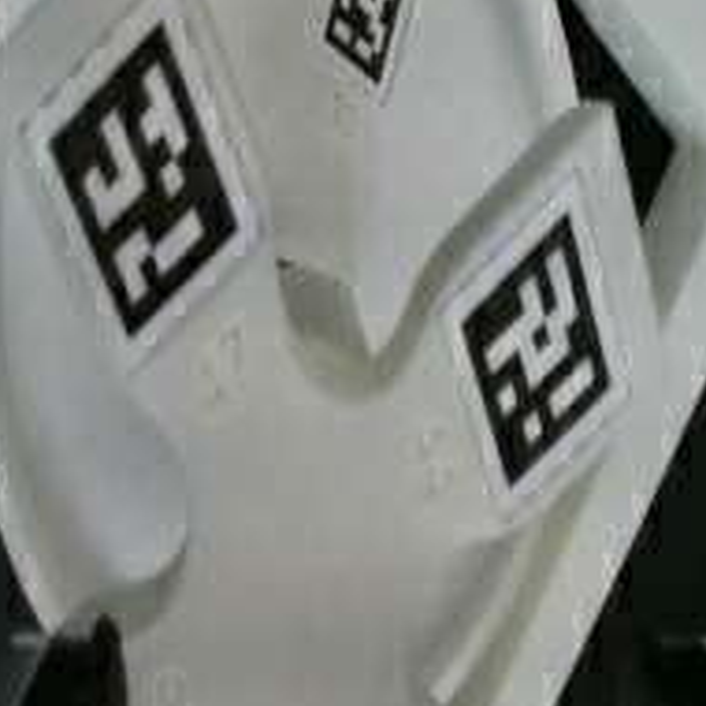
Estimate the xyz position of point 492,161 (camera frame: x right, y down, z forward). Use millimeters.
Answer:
(48, -37, 204)

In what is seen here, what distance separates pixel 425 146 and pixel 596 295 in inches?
4.30

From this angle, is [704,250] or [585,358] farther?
[704,250]

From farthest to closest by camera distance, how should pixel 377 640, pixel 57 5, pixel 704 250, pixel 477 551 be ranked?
pixel 477 551 → pixel 704 250 → pixel 377 640 → pixel 57 5

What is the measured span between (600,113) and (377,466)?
48 millimetres

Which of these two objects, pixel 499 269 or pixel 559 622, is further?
pixel 559 622

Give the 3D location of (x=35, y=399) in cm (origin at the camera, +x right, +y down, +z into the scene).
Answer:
(-10.7, 0.9, 19.7)

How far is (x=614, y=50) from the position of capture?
20.1 centimetres

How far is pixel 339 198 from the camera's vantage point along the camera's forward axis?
7.89 inches

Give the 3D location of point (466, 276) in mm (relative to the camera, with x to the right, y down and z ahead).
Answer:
(18, -7, 96)

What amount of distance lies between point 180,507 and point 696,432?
0.645ft

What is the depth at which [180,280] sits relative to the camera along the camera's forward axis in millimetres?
90

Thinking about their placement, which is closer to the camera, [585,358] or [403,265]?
[585,358]

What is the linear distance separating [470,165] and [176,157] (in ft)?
0.444

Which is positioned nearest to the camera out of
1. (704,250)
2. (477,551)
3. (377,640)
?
(377,640)

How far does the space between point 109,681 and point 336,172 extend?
139 millimetres

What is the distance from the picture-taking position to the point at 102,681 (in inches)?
2.91

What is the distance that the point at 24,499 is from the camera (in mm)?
195

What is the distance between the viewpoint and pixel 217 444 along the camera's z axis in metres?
0.096

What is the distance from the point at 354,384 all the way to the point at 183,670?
41 millimetres

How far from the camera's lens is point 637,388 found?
0.102 m

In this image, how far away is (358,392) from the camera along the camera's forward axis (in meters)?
0.099

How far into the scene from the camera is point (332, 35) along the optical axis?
19.2cm
